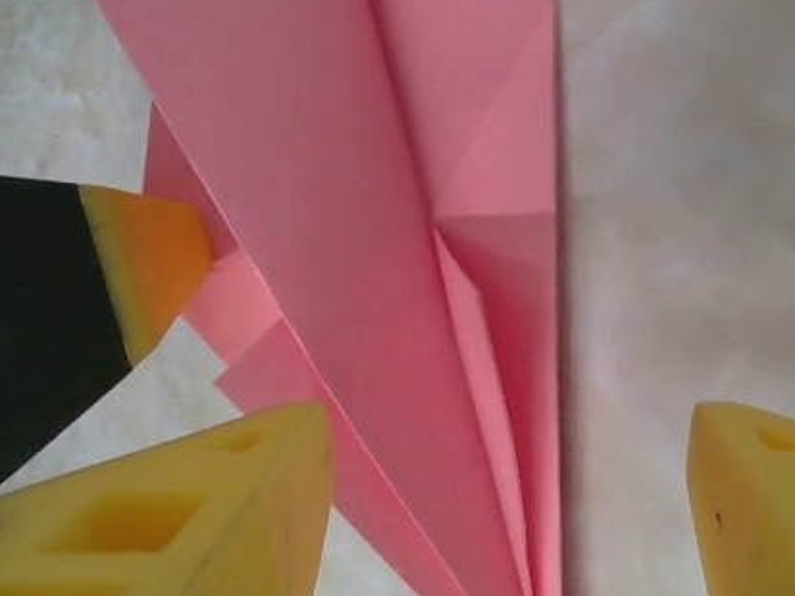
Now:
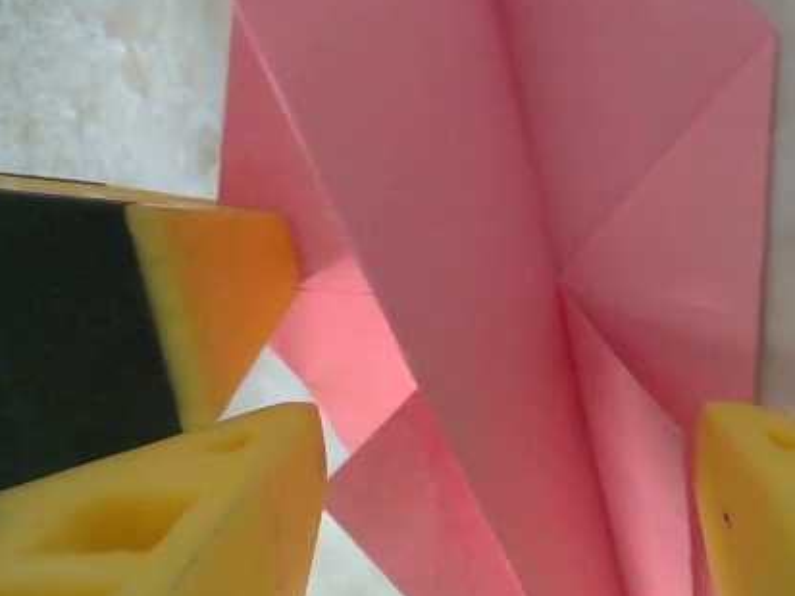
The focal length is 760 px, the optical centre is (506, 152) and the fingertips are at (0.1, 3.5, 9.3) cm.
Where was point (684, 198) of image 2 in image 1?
[505, 138]
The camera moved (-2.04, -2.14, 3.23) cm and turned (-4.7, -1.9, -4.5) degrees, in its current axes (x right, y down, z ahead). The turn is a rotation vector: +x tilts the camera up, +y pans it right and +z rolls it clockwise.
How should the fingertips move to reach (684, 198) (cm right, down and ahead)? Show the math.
In image 1: (505, 138)
Lens distortion: small
With the camera's turn undone = (505, 138) rotated by (4.7, 1.9, 4.5) degrees = (534, 76)
Parallax in x = 534 − 684 = -150 px
Pixels from centre = 534 − 506 = 28 px
Depth = (focal length × move right − pixels from centre × move ahead) / parallax = (760 × (-2.04) − 28 × 3.23) / (-150) = (-1550.4 − 90.44) / (-150) = -1640.84 / (-150) = 10.9 cm
Right of the camera = (x − centre x) × depth / focal length = (684 − 506) × 10.9 / 760 = 2.6 cm
Down from the camera = (y − centre y) × depth / focal length = (198 − 152) × 10.9 / 760 = 0.7 cm
Offset = (right, down, depth) − fingertips = (2.6, 0.7, 10.9) − (0.1, 3.5, 9.3) = (2.5, -2.8, 1.6) cm
Between the fingers? no
